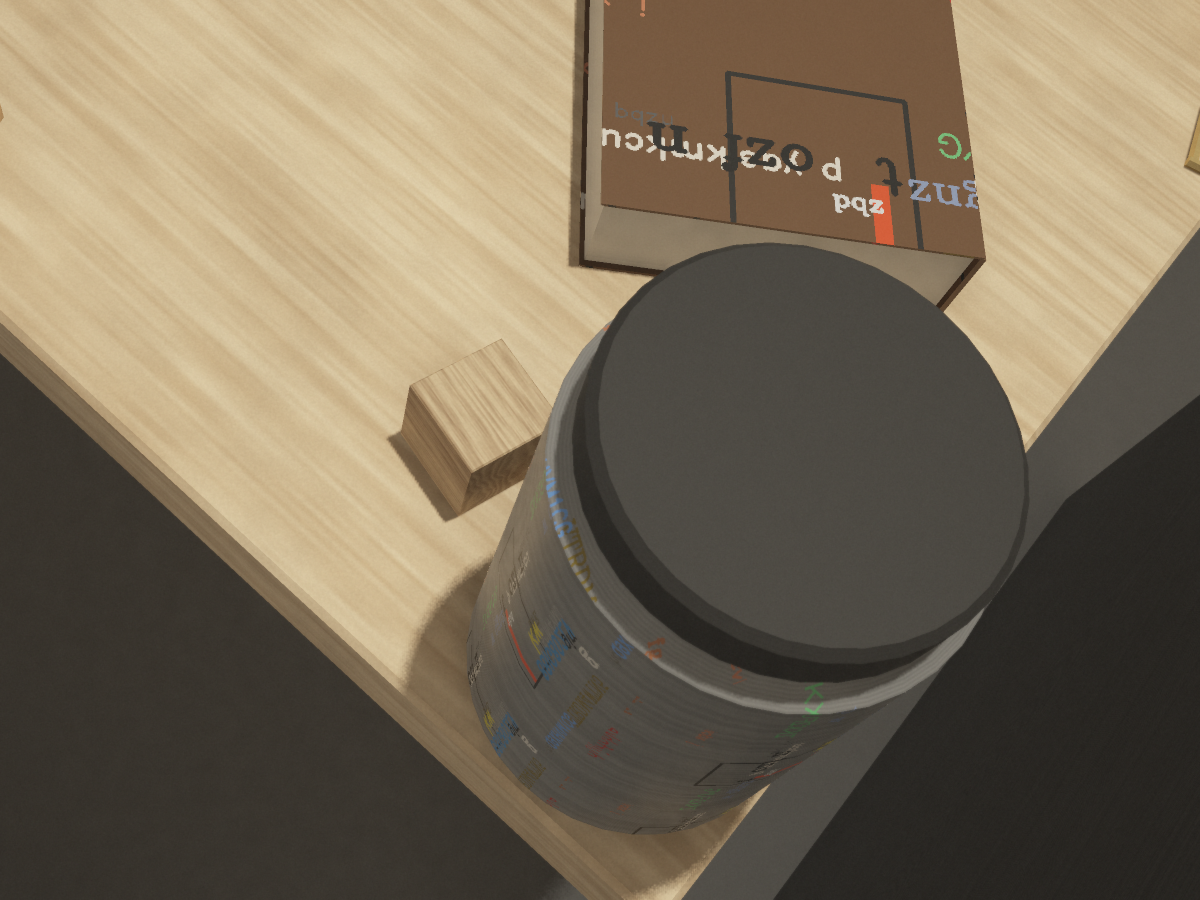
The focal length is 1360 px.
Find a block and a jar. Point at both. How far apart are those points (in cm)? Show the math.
Block: pixel (476, 425), depth: about 34.9 cm
Jar: pixel (741, 535), depth: about 22.6 cm
Difference across the image: about 5.9 cm
Depth difference = 34.9 - 22.6 = 12.3 cm
Straight-line distance = sqrt(difference across the image^2 + depth difference^2) = sqrt(5.9^2 + 12.3^2) = 13.6 cm
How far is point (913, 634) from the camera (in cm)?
22.5
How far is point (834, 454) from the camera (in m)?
0.237
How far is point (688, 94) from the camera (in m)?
0.409
